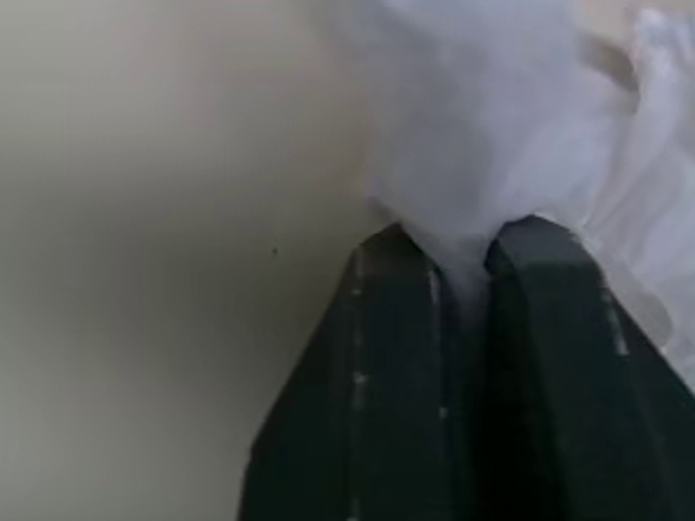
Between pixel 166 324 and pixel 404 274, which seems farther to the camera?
pixel 166 324

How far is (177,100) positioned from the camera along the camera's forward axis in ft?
0.387

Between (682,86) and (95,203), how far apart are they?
0.229 ft

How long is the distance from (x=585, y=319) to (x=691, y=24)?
0.204ft

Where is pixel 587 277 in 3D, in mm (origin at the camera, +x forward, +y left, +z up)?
(73, -19, -1)

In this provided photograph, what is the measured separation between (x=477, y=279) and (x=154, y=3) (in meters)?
0.069

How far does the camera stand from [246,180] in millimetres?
112

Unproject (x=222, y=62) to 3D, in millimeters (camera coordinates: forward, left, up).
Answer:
(121, 16, 26)

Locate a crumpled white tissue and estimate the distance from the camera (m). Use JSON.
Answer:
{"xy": [552, 78], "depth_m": 0.084}

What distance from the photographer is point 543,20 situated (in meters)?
0.085

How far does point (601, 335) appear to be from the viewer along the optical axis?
6.8 cm

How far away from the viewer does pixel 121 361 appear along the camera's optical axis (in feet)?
0.328

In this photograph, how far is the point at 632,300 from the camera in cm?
9.6

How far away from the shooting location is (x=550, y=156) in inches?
3.29

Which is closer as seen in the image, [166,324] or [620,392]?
[620,392]

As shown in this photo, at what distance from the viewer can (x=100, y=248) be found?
10.7cm
